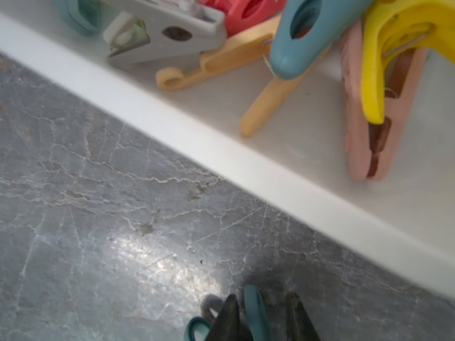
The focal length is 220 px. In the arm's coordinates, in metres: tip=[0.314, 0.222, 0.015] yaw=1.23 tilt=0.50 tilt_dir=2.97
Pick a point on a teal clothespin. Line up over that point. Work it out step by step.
Teal clothespin: at (255, 318)
Where the gripper would land: (258, 309)
Error right in the image ≈ -0.002 m
Error up in the image ≈ -0.002 m
Image right, in the arm's axes = (cos(yaw), sin(yaw)) = (cos(1.23), sin(1.23)) = (0.334, 0.942)
Image up, in the arm's axes = (-sin(yaw), cos(yaw)) = (-0.942, 0.334)
Move = error right × image right + error up × image up = -0.002 × (0.334, 0.942) + (-0.002) × (-0.942, 0.334) = (0.001, -0.003) m
Target = tip + move = (0.314, 0.222) + (0.001, -0.003) = (0.315, 0.219) m
Distance to move = √(0.001² + (-0.003)²) = 0.003 m
Already lined up (within 0.02 m)? 0.003 < 0.02, so yes
